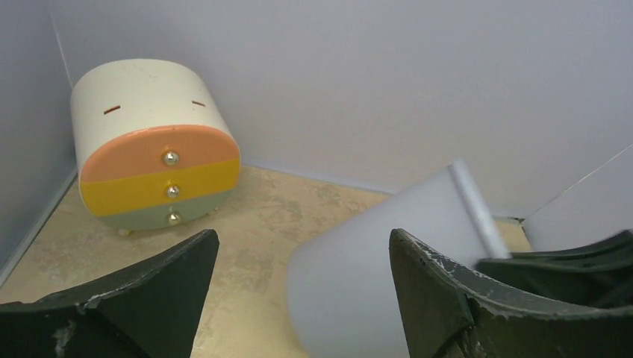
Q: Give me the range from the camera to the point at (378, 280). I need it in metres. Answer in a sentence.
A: The camera is separated from the point at (378, 280) by 0.341 m.
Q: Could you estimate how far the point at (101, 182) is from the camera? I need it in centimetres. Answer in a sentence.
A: The camera sees the point at (101, 182) at a depth of 43.0 cm.
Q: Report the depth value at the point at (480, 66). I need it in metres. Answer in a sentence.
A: The z-distance from the camera to the point at (480, 66) is 0.598 m.
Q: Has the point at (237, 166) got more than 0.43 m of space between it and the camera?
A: Yes.
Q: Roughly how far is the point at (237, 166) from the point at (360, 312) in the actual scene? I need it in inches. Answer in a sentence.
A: The straight-line distance between the point at (237, 166) and the point at (360, 312) is 12.6 in.
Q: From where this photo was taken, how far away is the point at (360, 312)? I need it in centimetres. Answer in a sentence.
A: Seen from the camera, the point at (360, 312) lies at a depth of 34.9 cm.
